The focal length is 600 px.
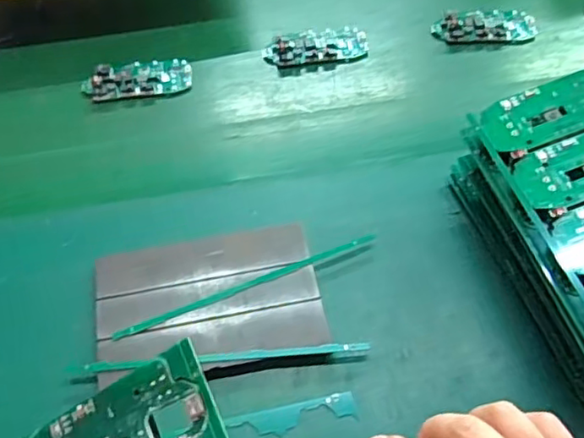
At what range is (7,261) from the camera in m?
0.437

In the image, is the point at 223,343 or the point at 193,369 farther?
the point at 223,343

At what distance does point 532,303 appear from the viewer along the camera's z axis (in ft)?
1.302

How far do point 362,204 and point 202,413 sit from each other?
0.835ft

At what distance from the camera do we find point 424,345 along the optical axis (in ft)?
1.289

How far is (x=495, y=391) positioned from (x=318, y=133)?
250 millimetres

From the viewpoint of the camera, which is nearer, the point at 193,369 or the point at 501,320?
the point at 193,369

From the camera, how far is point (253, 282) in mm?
409

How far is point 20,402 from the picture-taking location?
1.226ft

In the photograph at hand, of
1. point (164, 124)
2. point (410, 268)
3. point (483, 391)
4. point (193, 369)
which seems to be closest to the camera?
point (193, 369)

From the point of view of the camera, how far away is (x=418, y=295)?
41.5 cm

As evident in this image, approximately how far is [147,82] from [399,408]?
1.183 feet

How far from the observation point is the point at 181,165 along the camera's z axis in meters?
0.495

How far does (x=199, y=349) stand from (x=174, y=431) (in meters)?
0.137

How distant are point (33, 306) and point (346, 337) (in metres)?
0.217

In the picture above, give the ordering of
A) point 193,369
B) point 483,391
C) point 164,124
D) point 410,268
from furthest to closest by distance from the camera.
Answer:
point 164,124, point 410,268, point 483,391, point 193,369

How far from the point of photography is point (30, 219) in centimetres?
46.3

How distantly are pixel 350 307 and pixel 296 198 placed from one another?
10.0 centimetres

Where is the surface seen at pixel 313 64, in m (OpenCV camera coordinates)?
(0.021, -0.146, 0.569)

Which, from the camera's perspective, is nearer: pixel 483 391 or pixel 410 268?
pixel 483 391

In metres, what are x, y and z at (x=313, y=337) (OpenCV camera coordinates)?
(0.014, 0.077, 0.387)

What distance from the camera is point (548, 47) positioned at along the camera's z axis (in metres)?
0.571

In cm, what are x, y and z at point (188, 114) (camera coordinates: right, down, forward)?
(-9.2, -9.3, 53.2)
